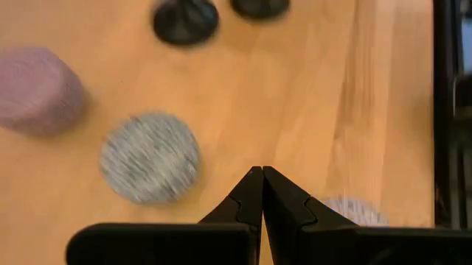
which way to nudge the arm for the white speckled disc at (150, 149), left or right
Hmm, left.

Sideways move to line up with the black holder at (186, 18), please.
It comes to 2.4 inches to the left.

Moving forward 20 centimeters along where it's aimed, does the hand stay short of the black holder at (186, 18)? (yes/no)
No

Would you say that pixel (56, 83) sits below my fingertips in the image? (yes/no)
No.

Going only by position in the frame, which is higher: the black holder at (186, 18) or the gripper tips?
In the frame, the black holder at (186, 18) appears higher than the gripper tips.

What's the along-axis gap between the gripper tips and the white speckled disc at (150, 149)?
Estimated 1.7 inches.

